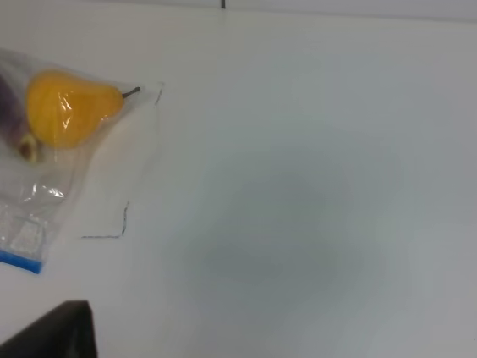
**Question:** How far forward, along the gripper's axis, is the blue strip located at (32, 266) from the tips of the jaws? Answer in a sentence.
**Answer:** Depth-wise, along the approach, the blue strip located at (32, 266) lies in front of the fingers by 29.6 cm.

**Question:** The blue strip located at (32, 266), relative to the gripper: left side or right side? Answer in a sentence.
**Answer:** To center on the blue strip located at (32, 266), the arm must translate left.

